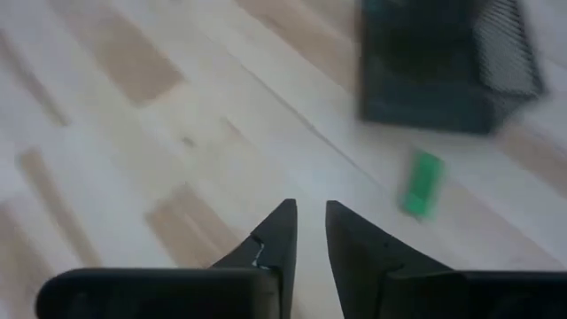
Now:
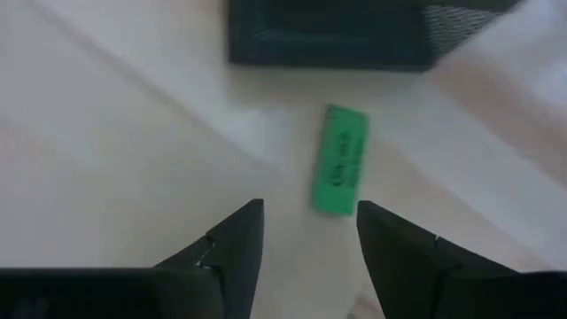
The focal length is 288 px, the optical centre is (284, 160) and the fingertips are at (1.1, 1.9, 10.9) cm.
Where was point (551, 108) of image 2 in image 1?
out of view
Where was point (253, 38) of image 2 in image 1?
[373, 104]
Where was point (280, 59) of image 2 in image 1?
[387, 121]
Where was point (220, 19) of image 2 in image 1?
[353, 95]
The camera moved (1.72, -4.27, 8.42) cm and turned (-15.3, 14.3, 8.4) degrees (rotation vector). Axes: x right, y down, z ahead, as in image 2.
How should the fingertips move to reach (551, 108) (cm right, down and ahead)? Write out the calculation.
Same point in image 1: out of view, so can't triangulate
Depth by eye ≈ 16.3 cm
Right of the camera ≈ 15.3 cm
Down from the camera ≈ -3.0 cm
Offset = (right, down, depth) − fingertips = (15.3, -3.0, 16.3) − (1.1, 1.9, 10.9) = (14.2, -4.9, 5.4) cm
If I closed now, would that point be between the fingertips? no
